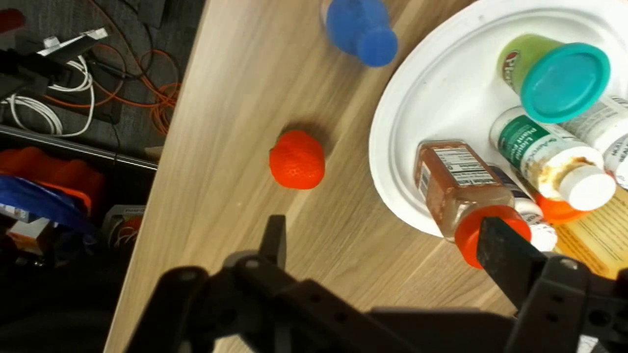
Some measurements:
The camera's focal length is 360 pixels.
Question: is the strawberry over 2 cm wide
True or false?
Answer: True.

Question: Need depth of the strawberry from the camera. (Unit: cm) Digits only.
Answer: 26.1

